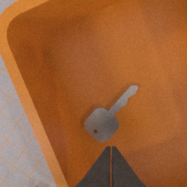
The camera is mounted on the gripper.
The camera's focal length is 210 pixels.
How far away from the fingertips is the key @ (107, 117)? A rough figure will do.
52 millimetres
